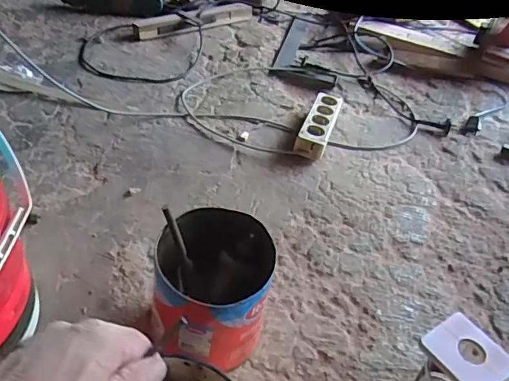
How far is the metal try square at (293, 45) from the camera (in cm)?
132.1
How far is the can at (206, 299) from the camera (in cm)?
65.5
